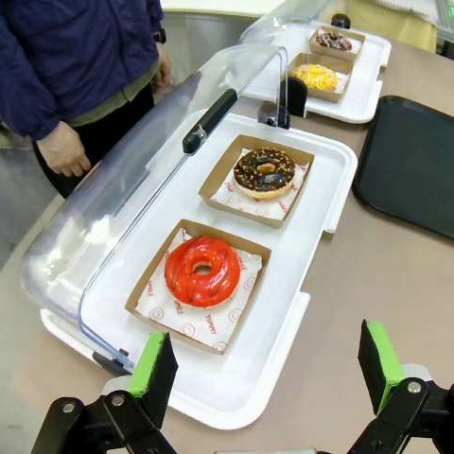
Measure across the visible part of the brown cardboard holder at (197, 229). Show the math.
True span ≈ 13.8 cm
Edge pixels: (153, 259), (249, 307)
Span in the image = sqrt((249 - 153)^2 + (307 - 259)^2) = 107 px
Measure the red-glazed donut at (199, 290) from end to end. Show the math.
True span ≈ 9.1 cm
Edge pixels: (165, 271), (239, 271)
Span in the image = 239 - 165 = 74 px
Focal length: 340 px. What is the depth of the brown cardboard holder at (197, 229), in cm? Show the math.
Distance from the camera = focal length * true span / span in the image = 340 * 13.8 / 107 = 43.9 cm
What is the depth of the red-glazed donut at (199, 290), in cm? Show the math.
Distance from the camera = focal length * true span / span in the image = 340 * 9.1 / 74 = 41.8 cm
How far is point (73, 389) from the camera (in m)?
0.360
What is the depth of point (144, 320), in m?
0.390
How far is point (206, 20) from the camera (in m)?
1.150
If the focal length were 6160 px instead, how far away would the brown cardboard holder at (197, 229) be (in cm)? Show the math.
Distance from the camera = focal length * true span / span in the image = 6160 * 13.8 / 107 = 794.5 cm
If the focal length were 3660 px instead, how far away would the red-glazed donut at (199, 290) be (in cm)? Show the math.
Distance from the camera = focal length * true span / span in the image = 3660 * 9.1 / 74 = 450.1 cm
